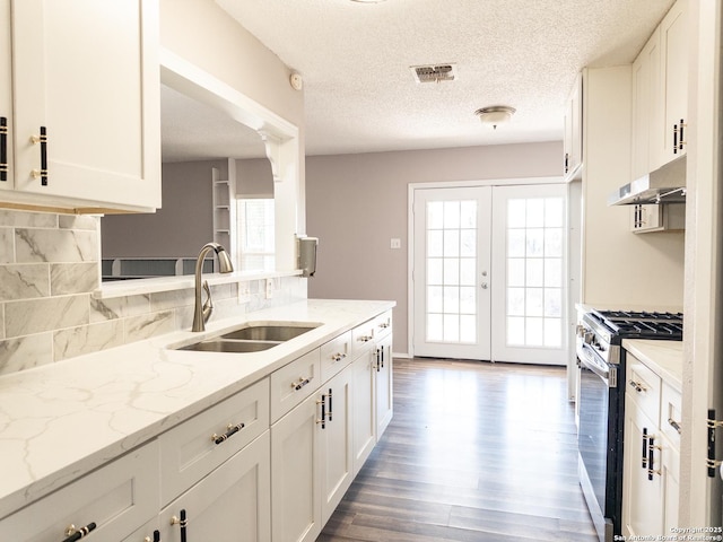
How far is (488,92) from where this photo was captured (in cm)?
345

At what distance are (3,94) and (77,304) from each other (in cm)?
72

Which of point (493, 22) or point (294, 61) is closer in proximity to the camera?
point (493, 22)

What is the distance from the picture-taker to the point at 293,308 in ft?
9.12

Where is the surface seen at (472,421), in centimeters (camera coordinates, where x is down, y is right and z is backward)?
(108, 80, -345)

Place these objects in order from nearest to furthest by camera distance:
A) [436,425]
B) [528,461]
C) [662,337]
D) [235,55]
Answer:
[662,337] < [235,55] < [528,461] < [436,425]

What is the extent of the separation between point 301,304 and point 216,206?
11.5 feet

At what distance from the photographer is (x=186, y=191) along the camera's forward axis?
619 cm

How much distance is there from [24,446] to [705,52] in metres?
1.40

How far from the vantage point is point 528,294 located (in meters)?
5.09

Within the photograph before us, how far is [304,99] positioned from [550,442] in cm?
291

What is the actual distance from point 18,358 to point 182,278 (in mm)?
910

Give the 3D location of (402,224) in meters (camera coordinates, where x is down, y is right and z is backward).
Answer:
(-0.53, 0.47, -5.44)

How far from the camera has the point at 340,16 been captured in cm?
234

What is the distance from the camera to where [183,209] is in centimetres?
618

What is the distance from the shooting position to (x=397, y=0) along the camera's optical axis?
2193 millimetres

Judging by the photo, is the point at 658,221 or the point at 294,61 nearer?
the point at 658,221

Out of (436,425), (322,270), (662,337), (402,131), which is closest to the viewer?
(662,337)

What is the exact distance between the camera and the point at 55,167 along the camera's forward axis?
3.62ft

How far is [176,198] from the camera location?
20.3 ft

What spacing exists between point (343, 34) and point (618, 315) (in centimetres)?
202

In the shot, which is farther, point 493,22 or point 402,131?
point 402,131

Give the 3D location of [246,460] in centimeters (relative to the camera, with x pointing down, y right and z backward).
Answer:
(52, -31, -131)
